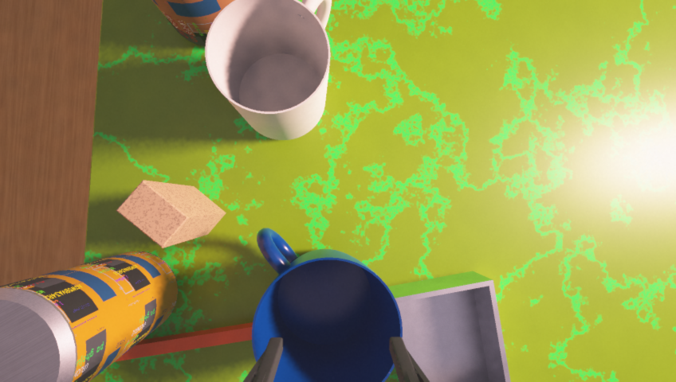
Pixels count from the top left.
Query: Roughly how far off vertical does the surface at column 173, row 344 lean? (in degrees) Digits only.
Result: 90
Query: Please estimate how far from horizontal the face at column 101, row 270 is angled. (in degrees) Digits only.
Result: 90
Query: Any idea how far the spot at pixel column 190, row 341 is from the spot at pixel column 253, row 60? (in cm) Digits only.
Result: 23.1
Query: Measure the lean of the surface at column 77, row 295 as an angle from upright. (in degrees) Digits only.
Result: 0
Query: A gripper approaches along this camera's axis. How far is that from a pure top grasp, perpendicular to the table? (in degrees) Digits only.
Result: 4
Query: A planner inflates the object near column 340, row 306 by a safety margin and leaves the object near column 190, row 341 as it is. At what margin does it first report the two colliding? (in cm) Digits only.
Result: 1.4
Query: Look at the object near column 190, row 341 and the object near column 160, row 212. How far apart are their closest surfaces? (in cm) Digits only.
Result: 7.8
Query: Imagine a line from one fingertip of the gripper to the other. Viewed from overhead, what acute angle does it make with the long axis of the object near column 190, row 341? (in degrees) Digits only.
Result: 7
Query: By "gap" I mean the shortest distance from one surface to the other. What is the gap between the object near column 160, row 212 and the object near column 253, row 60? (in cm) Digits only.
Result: 6.8
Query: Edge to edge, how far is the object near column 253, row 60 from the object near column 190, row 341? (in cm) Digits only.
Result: 15.2
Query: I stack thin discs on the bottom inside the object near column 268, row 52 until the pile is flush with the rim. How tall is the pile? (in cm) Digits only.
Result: 7.9
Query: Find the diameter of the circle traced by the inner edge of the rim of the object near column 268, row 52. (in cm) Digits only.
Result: 7.1
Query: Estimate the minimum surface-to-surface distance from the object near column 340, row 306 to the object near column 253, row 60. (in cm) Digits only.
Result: 7.1
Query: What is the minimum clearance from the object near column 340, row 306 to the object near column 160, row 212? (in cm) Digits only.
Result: 3.6
